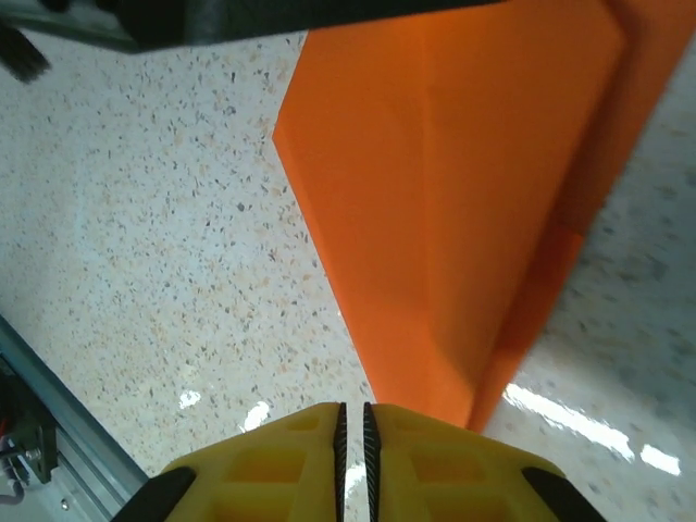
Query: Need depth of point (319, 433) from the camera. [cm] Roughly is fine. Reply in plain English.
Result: Point (319, 433) has a depth from the camera of 7 centimetres.
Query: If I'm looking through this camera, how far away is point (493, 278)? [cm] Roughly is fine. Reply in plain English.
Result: Measured from the camera, point (493, 278) is 11 centimetres away.
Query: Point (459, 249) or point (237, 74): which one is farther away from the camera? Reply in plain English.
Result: Between point (459, 249) and point (237, 74), the greater distance from the camera belongs to point (237, 74).
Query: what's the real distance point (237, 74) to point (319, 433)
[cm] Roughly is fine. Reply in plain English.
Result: Going straight from point (237, 74) to point (319, 433) covers 14 centimetres.
